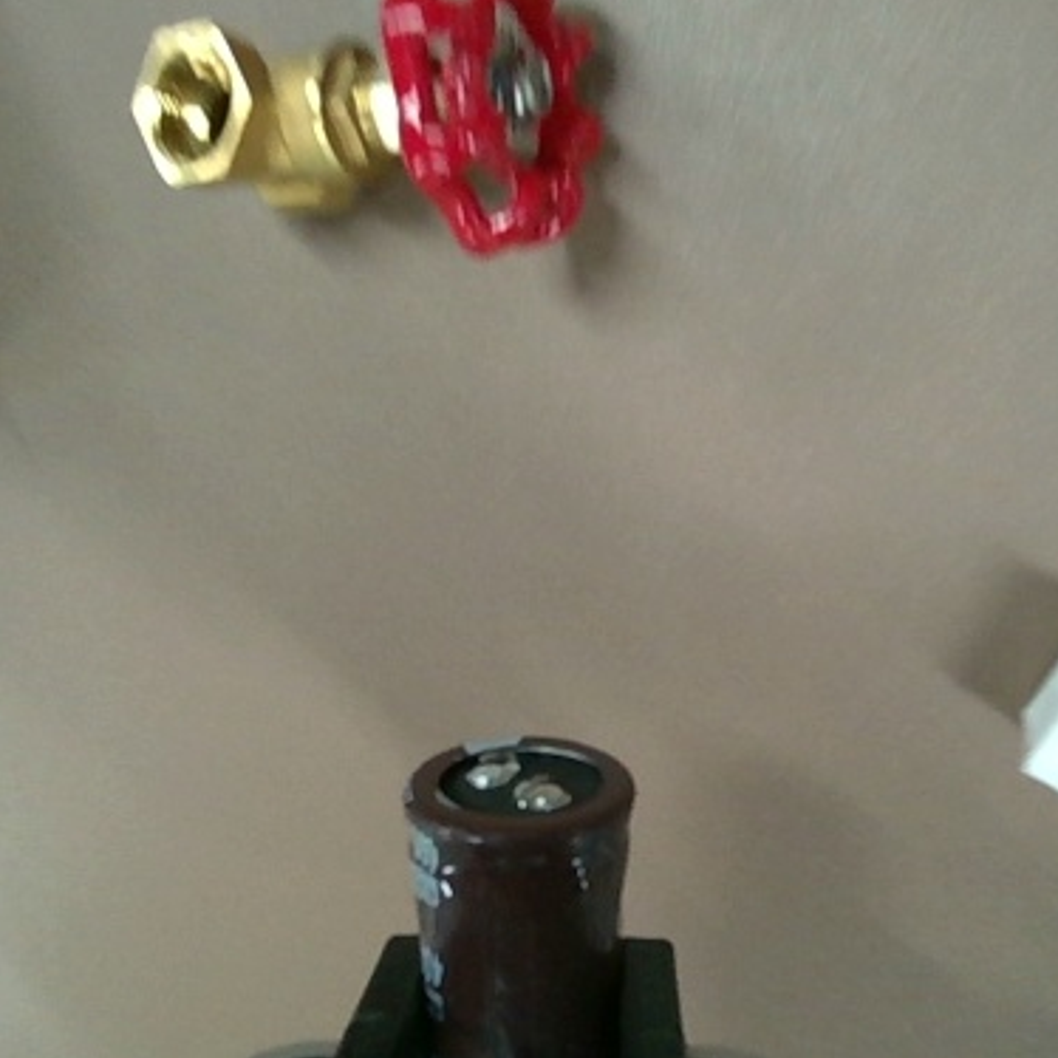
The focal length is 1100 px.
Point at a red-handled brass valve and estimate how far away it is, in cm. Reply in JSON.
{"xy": [487, 91], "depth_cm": 16.7}
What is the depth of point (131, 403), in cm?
24.7
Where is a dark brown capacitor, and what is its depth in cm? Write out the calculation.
Location: (519, 985)
Edges: (425, 984), (615, 984)
Size in pixels = 615 − 425 = 190 px
Real size ≈ 2.4 cm
Depth = focal length × real size / size in pixels = 1100 × 2.4 / 190 = 13.9 cm
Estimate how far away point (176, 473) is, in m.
0.248
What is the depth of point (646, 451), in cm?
21.3
